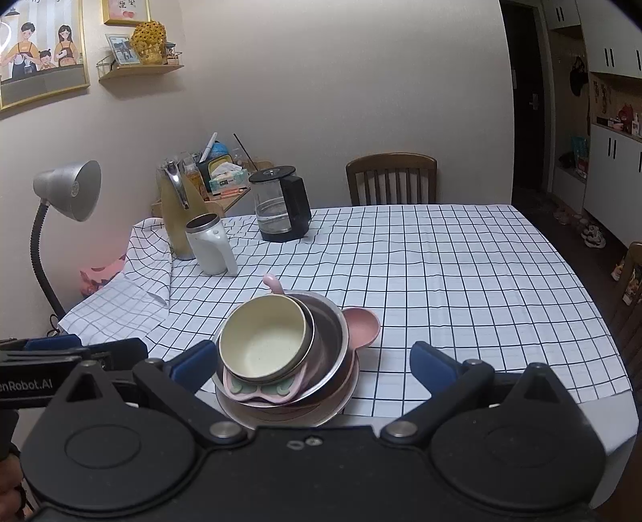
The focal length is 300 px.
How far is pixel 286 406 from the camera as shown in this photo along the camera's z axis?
0.314 meters

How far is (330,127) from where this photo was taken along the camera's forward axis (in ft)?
4.496

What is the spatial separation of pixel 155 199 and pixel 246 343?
1.060m

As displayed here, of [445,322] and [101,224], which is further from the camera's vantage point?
[101,224]

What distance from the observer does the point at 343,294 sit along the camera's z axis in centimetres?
57.5

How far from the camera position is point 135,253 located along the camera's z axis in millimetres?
804

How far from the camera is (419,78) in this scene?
1.142m

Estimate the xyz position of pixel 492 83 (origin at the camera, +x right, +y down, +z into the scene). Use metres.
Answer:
(0.864, -0.928, 1.047)

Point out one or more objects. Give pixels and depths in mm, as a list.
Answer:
- yellow thermos [177,213]: 740 mm
- white jug [211,249]: 663 mm
- steel bowl [333,341]: 365 mm
- pink butterfly-shaped dish [261,392]: 314 mm
- cream bowl [263,345]: 376 mm
- desk lamp [68,193]: 438 mm

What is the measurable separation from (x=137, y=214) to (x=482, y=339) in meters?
1.224

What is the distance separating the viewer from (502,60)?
0.959 metres

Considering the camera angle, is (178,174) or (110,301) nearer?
(110,301)

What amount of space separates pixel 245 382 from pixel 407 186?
138.6 centimetres

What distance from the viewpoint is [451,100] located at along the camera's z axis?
1.163 m

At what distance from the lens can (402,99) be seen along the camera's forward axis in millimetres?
1222

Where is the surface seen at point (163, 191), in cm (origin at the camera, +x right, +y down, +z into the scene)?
(-42.1, -22.7, 72.9)

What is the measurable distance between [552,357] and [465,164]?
1.265m
